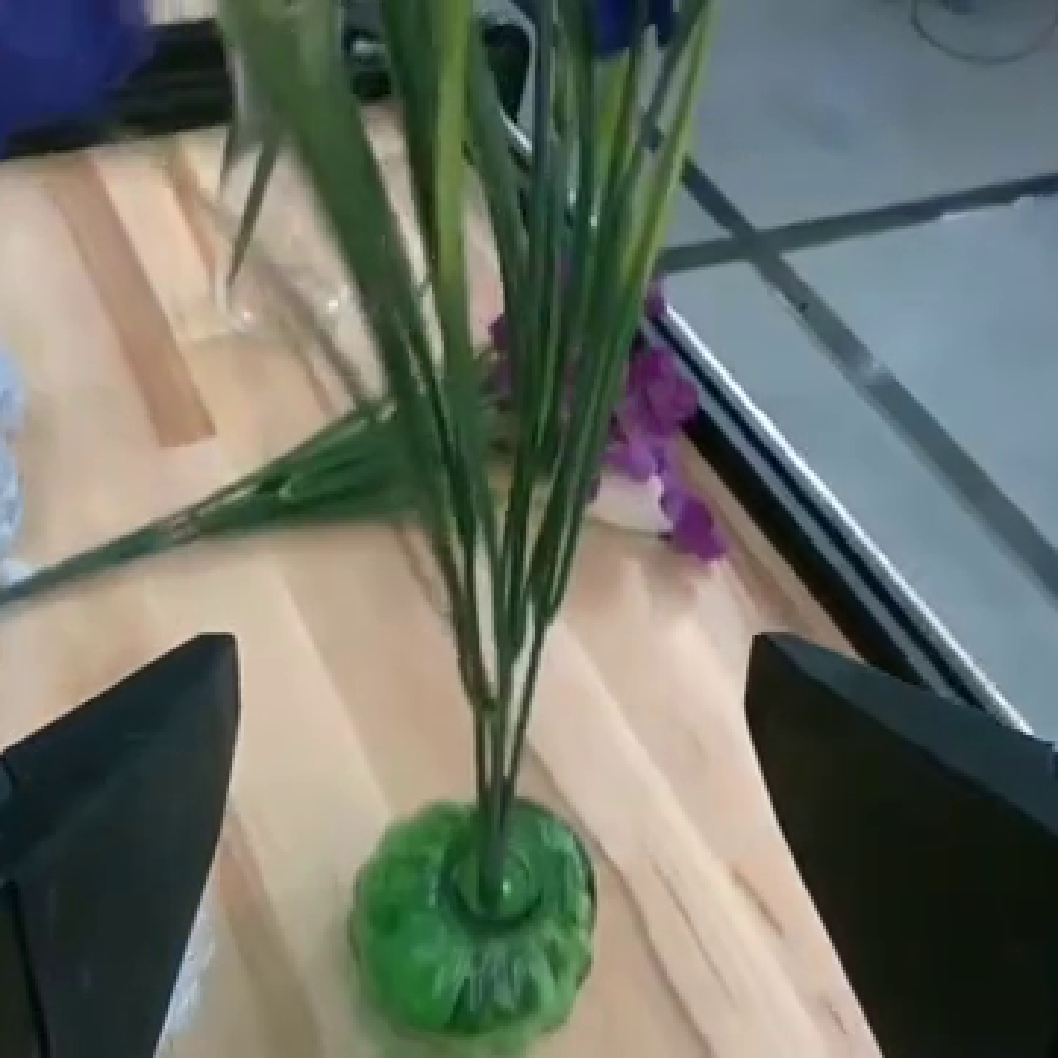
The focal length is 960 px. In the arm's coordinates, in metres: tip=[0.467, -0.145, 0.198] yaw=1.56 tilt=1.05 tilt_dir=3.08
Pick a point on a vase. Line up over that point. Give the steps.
Vase: pixel (474, 927)
Spot straight below the gripper: (406, 1007)
Gap right in the picture ≈ 0.014 m
Gap up in the picture ≈ 0.013 m
Picture right, in the arm's axes = (cos(yaw), sin(yaw)) = (cos(1.56), sin(1.56)) = (0.011, 1.000)
Picture up, in the arm's axes = (-sin(yaw), cos(yaw)) = (-1.000, 0.011)
Move = gap right × picture right + gap up × picture up = 0.014 × (0.011, 1.000) + 0.013 × (-1.000, 0.011) = (-0.013, 0.014) m
New position = tip + move = (0.467, -0.145) + (-0.013, 0.014) = (0.454, -0.131) m
Length of the move = √((-0.013)² + 0.014²) = 0.019 m
Lined up already (within 0.02 m)? 0.019 < 0.02, so yes
